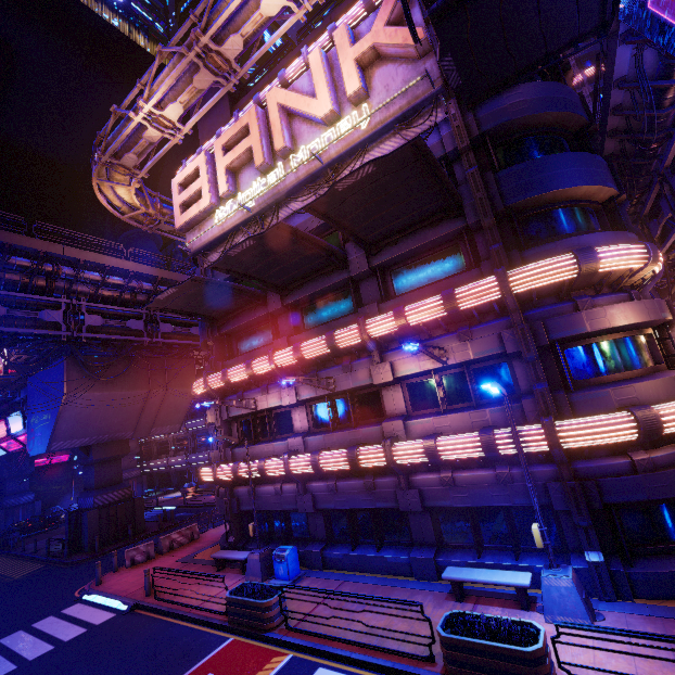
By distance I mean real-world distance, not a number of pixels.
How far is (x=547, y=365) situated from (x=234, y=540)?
1640cm

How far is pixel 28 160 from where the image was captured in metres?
68.7

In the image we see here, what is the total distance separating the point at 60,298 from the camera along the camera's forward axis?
2204 centimetres

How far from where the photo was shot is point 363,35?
46.9 feet

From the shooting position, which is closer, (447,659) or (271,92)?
(447,659)

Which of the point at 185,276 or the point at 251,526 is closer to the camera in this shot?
the point at 251,526

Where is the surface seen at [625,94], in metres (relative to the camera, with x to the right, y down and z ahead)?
(10.37, -8.73, 12.37)

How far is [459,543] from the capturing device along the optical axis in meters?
12.3

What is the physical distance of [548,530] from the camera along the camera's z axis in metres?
10.9

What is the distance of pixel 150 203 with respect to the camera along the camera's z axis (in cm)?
2647

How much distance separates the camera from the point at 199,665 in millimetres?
10232

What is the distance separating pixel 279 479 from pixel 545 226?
49.7 feet

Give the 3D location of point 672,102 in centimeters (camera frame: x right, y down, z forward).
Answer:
(1148, -805, 1178)

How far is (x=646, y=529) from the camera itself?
9808 millimetres

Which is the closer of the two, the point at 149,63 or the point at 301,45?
the point at 301,45

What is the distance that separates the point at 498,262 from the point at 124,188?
83.9 ft

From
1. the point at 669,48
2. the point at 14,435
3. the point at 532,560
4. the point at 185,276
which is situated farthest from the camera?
the point at 14,435

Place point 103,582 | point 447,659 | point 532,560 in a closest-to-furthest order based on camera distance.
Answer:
point 447,659, point 532,560, point 103,582

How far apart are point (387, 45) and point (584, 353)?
12947mm

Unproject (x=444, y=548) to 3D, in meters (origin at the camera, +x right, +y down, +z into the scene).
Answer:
(3.82, 7.53, 12.46)

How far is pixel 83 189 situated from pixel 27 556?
75.3 metres

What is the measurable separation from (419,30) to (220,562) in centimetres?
2446

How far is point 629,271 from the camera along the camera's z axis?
10464mm
